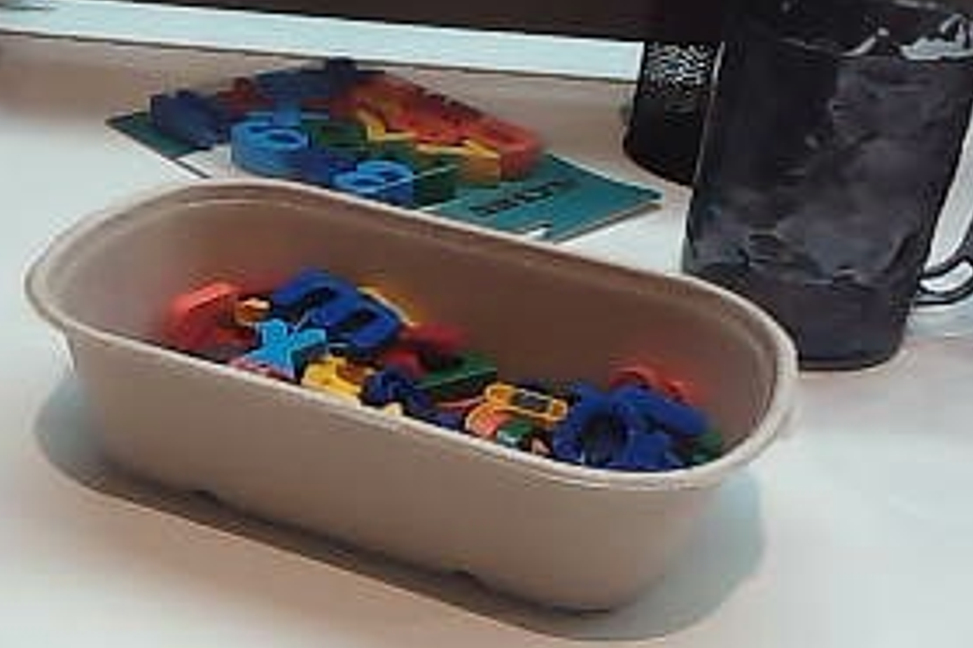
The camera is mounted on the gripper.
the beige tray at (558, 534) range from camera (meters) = 0.349
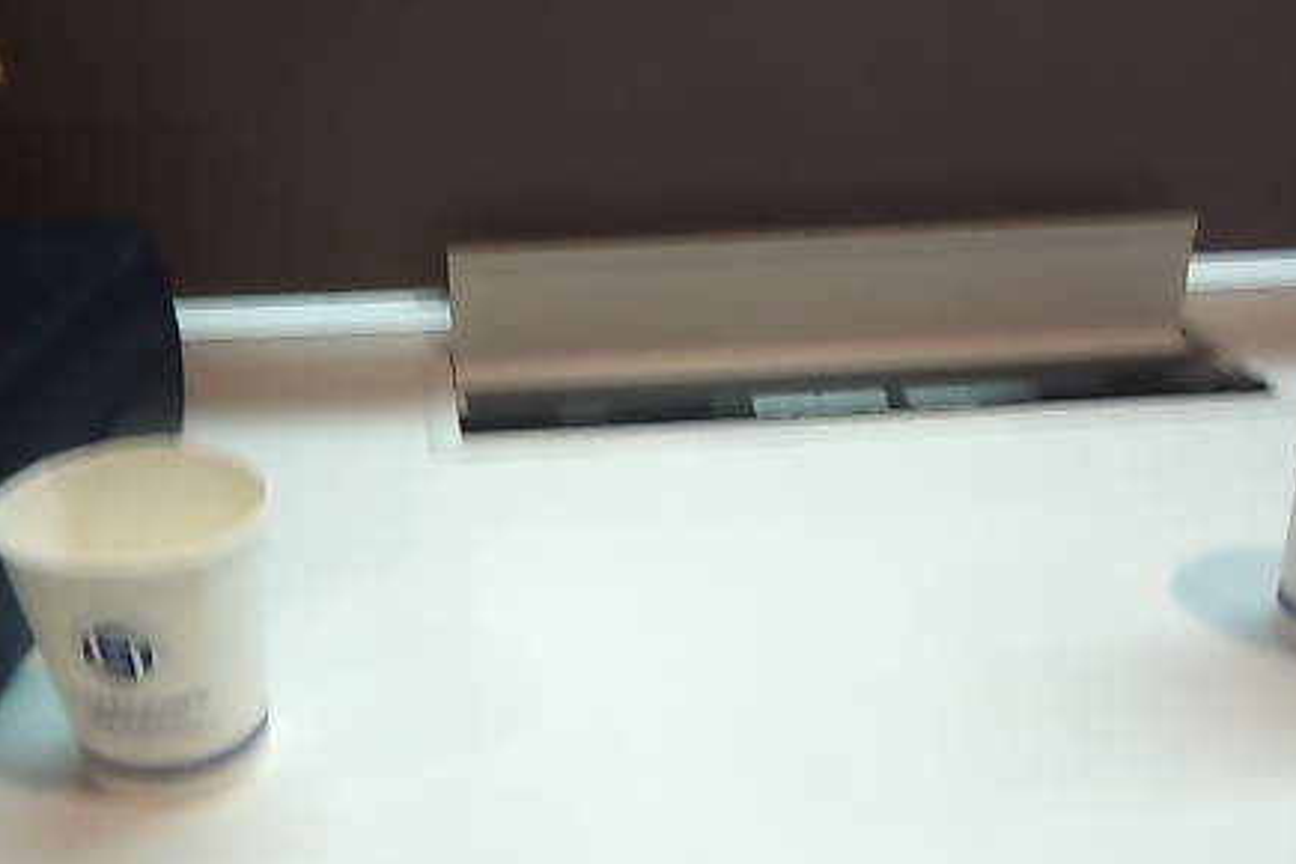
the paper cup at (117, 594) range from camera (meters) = 0.336
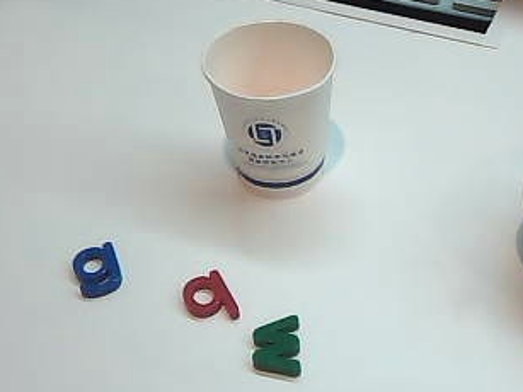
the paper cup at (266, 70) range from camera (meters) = 0.460
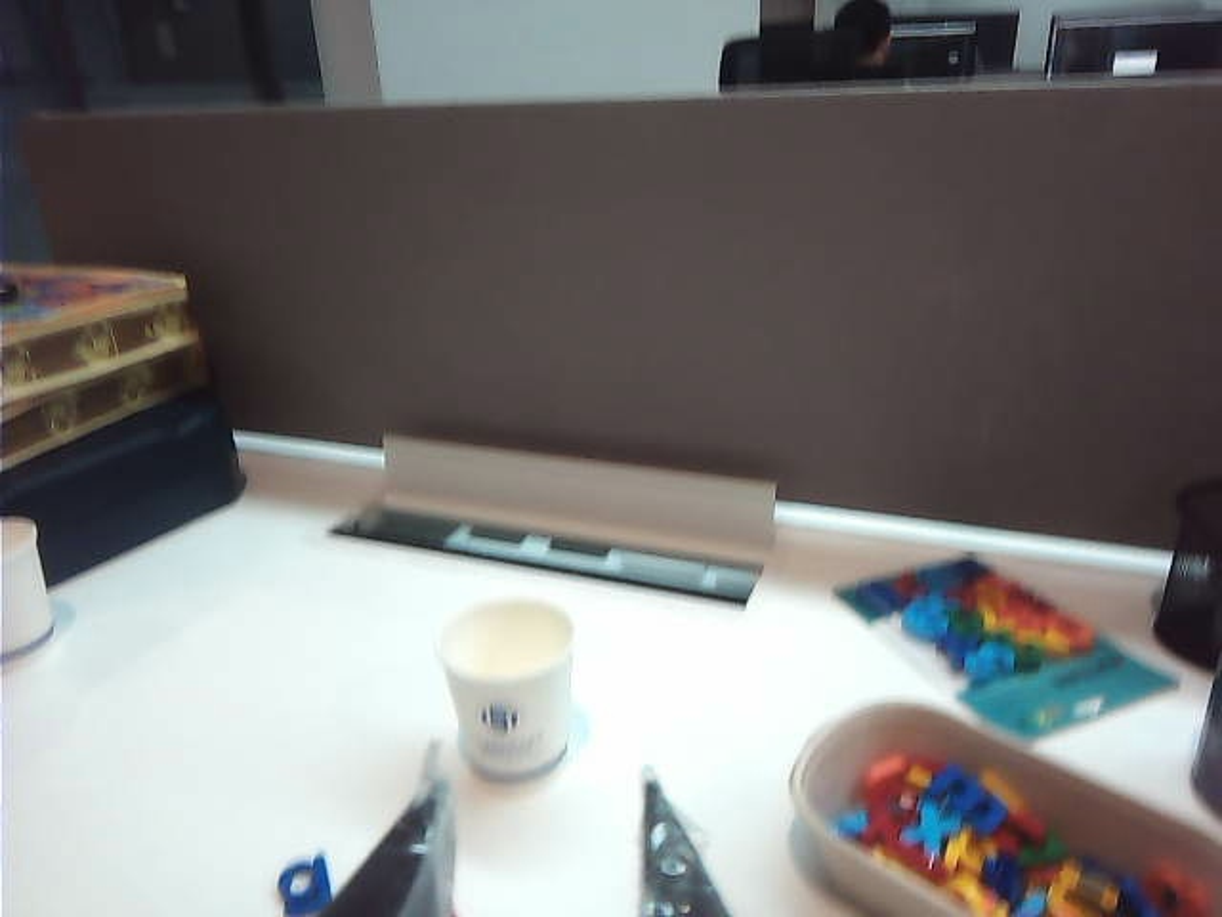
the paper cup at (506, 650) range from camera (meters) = 0.484
